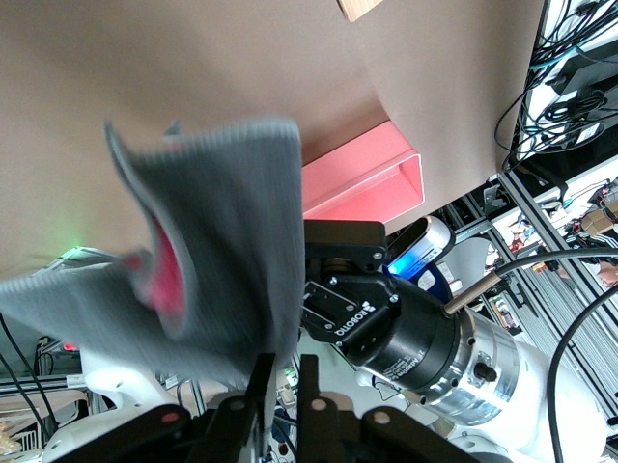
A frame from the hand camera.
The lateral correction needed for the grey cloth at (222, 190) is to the left.
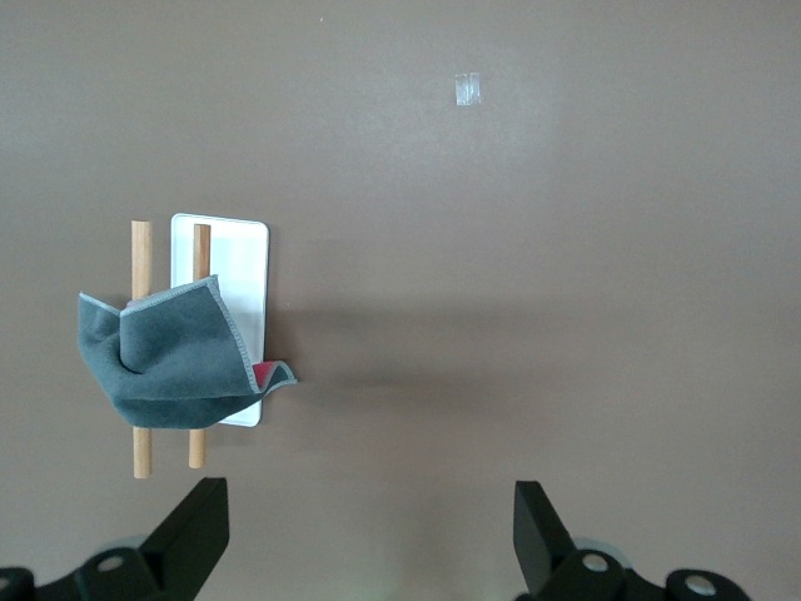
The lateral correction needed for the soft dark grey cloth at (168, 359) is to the left.
